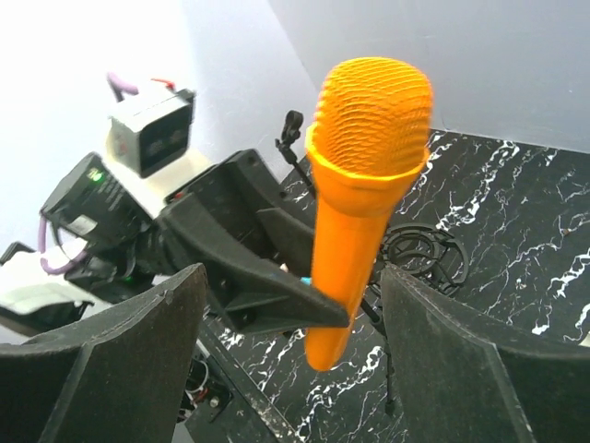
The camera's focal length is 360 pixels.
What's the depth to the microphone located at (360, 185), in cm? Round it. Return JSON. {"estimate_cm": 13}
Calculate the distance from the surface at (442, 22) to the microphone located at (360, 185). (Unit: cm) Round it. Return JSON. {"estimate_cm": 67}
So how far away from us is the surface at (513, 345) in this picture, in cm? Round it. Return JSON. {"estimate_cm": 7}
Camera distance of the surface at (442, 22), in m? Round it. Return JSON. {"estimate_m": 0.65}
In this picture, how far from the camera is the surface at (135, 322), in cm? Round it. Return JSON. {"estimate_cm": 9}
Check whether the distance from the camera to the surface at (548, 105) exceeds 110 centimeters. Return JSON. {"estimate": false}
